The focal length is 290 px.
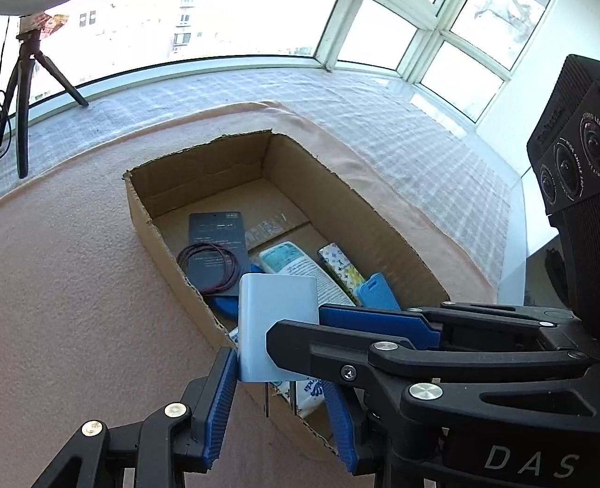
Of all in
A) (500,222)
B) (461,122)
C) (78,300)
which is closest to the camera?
(78,300)

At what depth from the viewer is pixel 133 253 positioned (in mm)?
226

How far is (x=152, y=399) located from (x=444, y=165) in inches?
28.23

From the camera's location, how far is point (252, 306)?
0.118 meters

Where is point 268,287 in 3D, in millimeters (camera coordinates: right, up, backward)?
(-14, -19, -125)

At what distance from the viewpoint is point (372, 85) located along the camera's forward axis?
86.6 cm

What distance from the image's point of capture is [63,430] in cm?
11.8

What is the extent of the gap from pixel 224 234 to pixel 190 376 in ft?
0.417

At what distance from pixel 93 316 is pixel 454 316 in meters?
0.245

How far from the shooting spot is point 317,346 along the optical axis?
0.094m

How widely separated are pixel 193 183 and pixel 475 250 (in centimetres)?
45.3

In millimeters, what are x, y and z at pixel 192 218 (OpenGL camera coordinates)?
(-102, 26, -259)

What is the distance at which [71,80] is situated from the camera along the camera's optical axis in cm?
33.0

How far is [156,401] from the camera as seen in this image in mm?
163

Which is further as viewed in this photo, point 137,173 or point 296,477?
point 137,173

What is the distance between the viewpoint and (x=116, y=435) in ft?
0.184

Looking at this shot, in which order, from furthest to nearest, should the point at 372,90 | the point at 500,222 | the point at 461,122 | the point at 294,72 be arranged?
1. the point at 461,122
2. the point at 372,90
3. the point at 294,72
4. the point at 500,222

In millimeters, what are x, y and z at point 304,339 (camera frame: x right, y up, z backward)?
(2, -34, -99)

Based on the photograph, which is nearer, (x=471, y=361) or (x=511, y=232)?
(x=471, y=361)

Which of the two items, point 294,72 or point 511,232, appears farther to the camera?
point 294,72

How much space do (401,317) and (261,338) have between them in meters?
0.060

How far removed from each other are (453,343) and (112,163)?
0.367m

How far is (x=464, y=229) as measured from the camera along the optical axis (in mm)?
466
